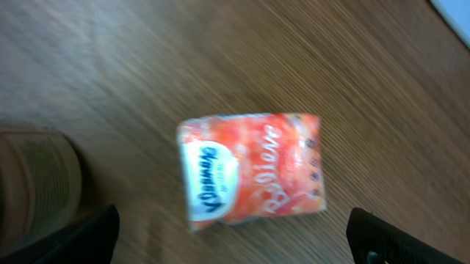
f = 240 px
The approach depth from the fingertips to the orange packet is about 2.4 cm.
The planar move that aligns the end effector with the orange packet is 0.8 cm right and 0.8 cm up.
